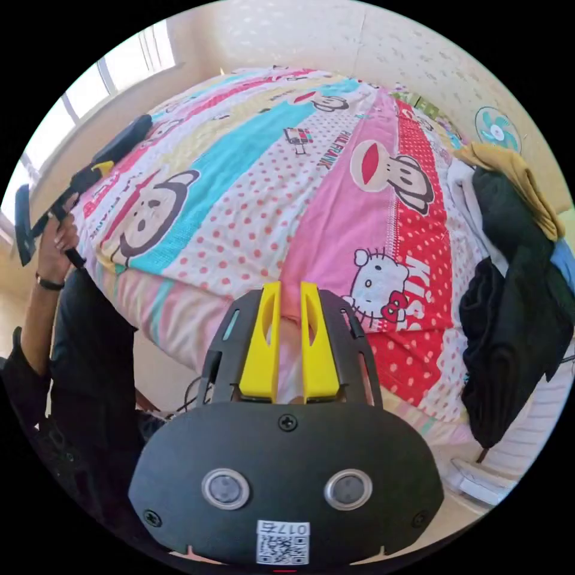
delta depth the spot at column 217, row 160 vs the spot at column 169, row 293?
A: 1.5 cm
B: 5.5 cm
C: 10.6 cm
D: 2.8 cm

B

Tell me the distance from the viewpoint to the spot at column 249, row 172.
A: 34.3 cm
B: 11.3 cm
C: 19.7 cm

C

Quick check: how far is the spot at column 385, row 170 from the spot at column 249, row 172?
A: 41.0 cm
B: 23.1 cm

B

In terms of distance from the camera, by what margin does the spot at column 385, row 170 exceed the spot at column 386, row 260?
A: 1.4 cm
B: 2.8 cm
C: 5.7 cm
D: 11.4 cm

C

How far is it from the spot at column 169, row 293 over to the spot at column 209, row 243?
A: 15.3 cm
B: 6.7 cm
C: 10.1 cm
D: 23.2 cm

B

